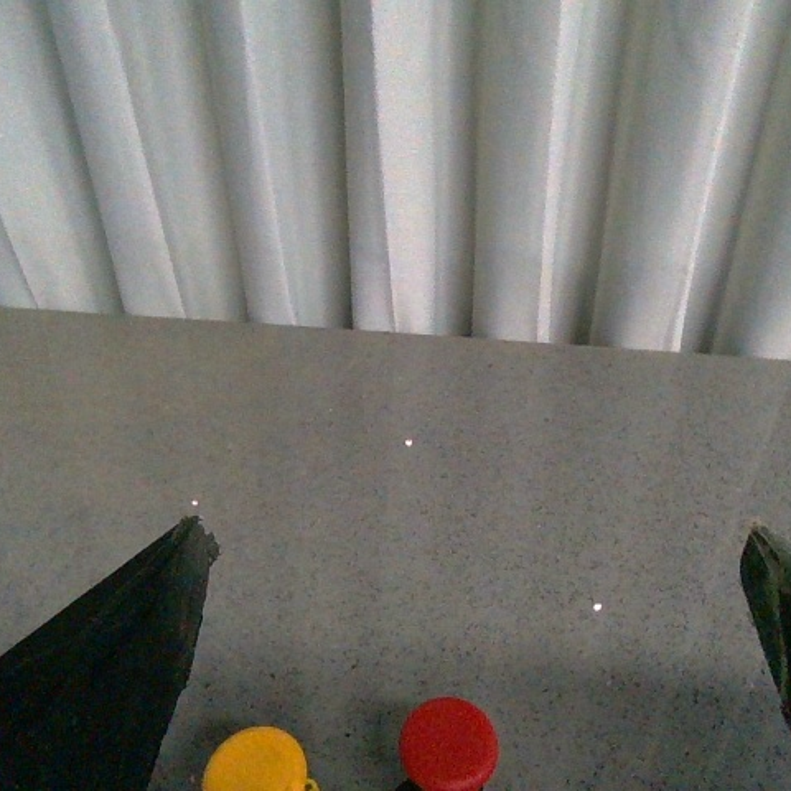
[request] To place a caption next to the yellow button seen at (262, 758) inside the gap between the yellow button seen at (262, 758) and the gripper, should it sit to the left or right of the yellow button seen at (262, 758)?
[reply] Right
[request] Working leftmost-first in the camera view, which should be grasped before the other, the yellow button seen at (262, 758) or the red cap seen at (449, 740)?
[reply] The yellow button
